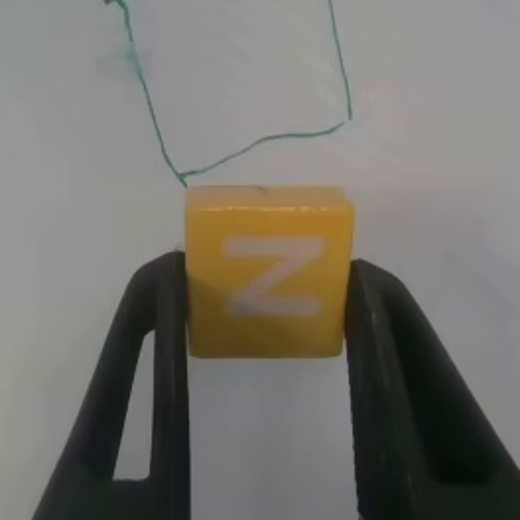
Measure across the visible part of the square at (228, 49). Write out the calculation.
True span ~ 4.7 cm
Edges: (143, 80), (331, 14)
Span in pixels = sqrt((331 - 143)**2 + (80 - 14)**2) = 199 px
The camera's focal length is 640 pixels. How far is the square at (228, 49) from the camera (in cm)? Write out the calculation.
Depth = focal length * true span / span in pixels = 640 * 4.7 / 199 = 15.1 cm
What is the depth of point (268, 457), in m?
0.19
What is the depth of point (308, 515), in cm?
20.0
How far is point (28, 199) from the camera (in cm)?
16.1
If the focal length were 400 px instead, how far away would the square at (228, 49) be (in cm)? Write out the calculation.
Depth = focal length * true span / span in pixels = 400 * 4.7 / 199 = 9.4 cm
